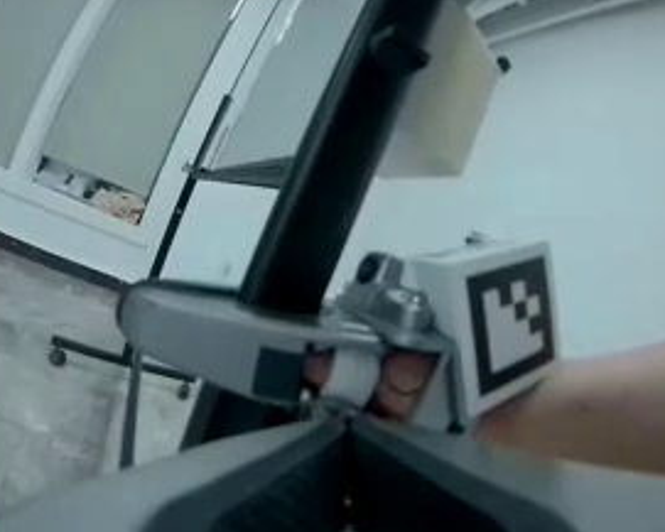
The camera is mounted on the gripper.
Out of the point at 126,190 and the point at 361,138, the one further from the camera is the point at 126,190.
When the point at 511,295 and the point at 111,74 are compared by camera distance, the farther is the point at 111,74.
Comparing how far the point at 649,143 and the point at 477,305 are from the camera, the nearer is the point at 477,305.
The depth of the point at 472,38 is 20.4 centimetres.
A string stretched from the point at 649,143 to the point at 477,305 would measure 155.8 centimetres.
